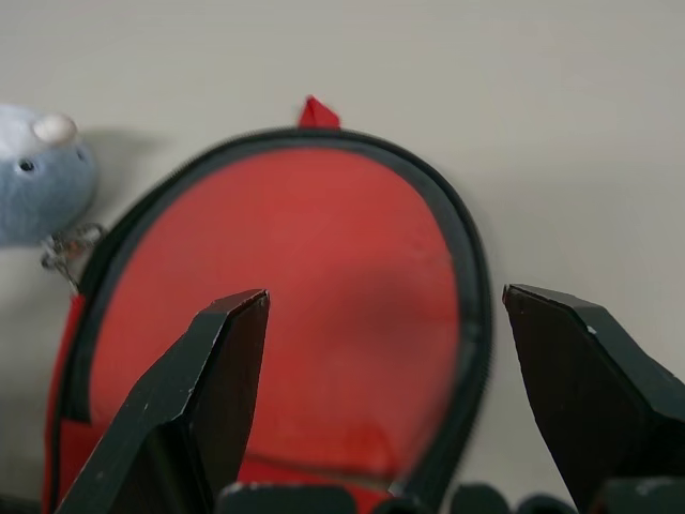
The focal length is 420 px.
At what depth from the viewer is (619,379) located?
0.208 feet

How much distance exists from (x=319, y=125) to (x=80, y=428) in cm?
17.4

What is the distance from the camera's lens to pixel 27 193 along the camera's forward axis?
0.185 metres

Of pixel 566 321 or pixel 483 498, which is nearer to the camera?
pixel 483 498

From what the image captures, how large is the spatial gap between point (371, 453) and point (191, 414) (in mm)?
101

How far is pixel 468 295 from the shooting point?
166mm

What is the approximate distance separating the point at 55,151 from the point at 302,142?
115 mm

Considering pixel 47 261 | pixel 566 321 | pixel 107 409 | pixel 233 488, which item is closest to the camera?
pixel 233 488

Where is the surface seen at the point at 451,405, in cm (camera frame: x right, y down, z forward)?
(4.0, 5.2, 14.8)

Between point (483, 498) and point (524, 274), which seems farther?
point (524, 274)

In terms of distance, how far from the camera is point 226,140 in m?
0.224

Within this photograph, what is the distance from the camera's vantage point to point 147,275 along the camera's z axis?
19.1 cm

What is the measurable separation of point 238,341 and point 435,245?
11.7 centimetres

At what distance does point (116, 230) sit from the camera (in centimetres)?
20.1

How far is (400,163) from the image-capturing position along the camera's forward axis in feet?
0.655

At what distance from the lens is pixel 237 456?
0.250 ft

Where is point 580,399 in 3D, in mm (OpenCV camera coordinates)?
(42, 24, 72)

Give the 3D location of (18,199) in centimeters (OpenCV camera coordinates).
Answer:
(-14.0, -2.5, 18.3)

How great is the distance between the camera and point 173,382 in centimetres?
6.3

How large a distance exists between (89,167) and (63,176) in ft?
0.055

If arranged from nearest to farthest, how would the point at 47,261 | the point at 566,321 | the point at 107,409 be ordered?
the point at 566,321, the point at 107,409, the point at 47,261

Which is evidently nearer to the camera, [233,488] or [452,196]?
[233,488]

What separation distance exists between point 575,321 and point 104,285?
7.32 inches
